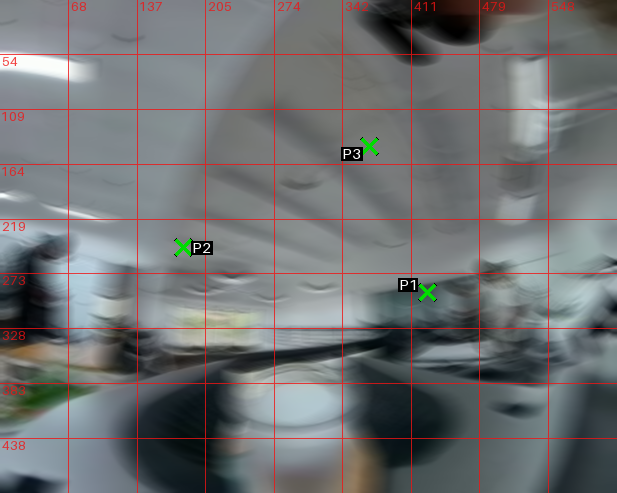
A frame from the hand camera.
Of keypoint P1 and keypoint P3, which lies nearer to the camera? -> keypoint P3
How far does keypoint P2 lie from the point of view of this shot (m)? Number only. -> 5.35
